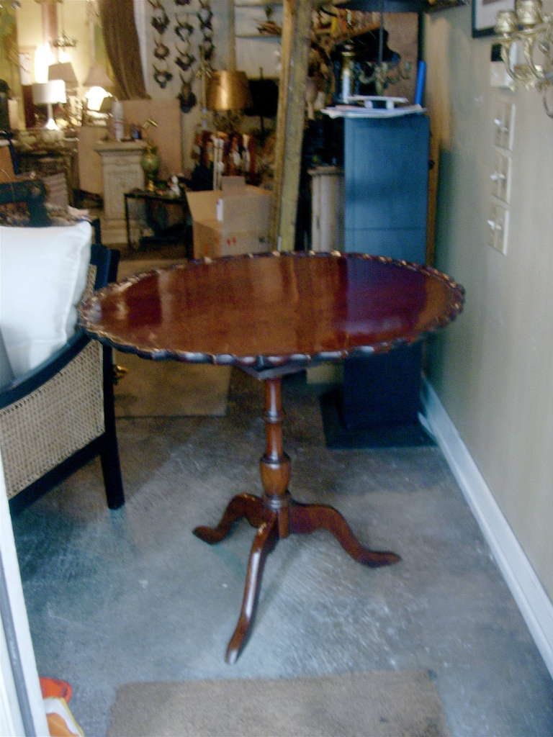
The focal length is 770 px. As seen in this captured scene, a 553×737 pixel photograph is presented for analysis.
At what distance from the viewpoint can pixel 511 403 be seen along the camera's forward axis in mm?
2131

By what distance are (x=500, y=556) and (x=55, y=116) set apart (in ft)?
29.1

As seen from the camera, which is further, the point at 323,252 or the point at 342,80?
the point at 342,80

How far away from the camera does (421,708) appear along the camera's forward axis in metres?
1.70

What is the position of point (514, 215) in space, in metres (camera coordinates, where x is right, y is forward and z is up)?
(0.64, 2.09, 0.41)

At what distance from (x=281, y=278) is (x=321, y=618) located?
3.03ft

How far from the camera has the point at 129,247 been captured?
21.5 feet

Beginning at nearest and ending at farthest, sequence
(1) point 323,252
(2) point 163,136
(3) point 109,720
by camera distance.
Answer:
1. (3) point 109,720
2. (1) point 323,252
3. (2) point 163,136

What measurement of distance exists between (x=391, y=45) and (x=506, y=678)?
2423 millimetres

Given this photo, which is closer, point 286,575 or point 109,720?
point 109,720

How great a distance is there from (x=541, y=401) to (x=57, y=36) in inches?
367

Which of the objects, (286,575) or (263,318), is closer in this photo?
(263,318)

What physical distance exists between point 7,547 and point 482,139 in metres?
1.92

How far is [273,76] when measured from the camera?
6.78 meters

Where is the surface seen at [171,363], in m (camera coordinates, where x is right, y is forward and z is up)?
(-0.53, 3.92, 0.03)

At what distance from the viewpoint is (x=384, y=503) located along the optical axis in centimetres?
253

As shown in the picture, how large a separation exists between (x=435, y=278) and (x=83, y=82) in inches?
318

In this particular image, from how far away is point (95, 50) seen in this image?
9516 millimetres

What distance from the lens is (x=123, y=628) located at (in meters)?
1.99

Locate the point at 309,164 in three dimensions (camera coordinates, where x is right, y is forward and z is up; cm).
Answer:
(15, 336, 89)

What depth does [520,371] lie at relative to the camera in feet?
6.74

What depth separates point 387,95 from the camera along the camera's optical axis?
2.99 m

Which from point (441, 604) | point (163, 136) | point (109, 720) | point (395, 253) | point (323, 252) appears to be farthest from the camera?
point (163, 136)
